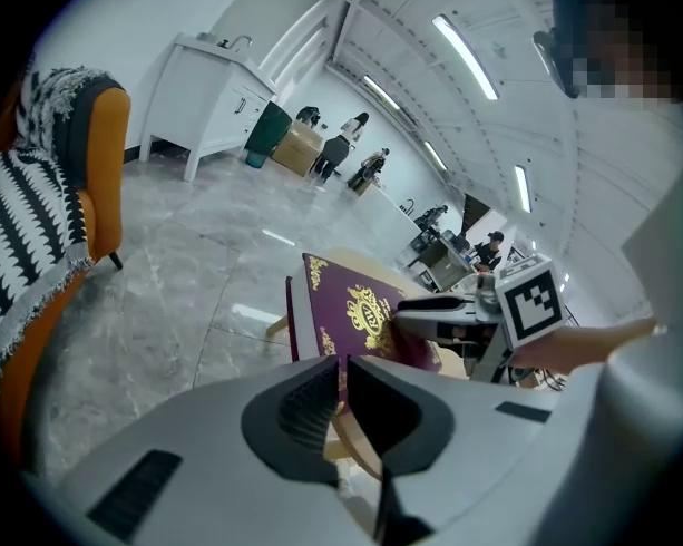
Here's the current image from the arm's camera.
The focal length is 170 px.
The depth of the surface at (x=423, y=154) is 4.32 metres.
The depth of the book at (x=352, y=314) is 0.17 metres.
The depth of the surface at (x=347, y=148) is 2.52 metres.
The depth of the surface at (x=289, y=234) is 1.12 metres.
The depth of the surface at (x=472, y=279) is 0.54 metres.
